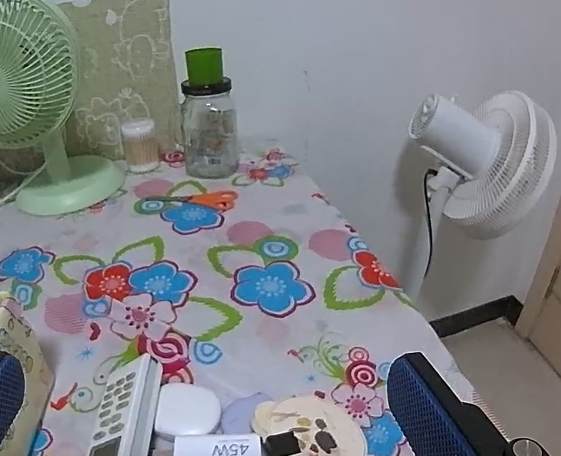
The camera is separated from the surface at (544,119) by 659 millimeters.
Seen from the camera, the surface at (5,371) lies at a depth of 87 millimeters.
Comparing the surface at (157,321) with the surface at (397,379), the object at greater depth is the surface at (157,321).
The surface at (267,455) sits 254 millimeters from the camera.
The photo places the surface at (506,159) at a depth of 684 millimeters.
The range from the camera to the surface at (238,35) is 688 millimeters.
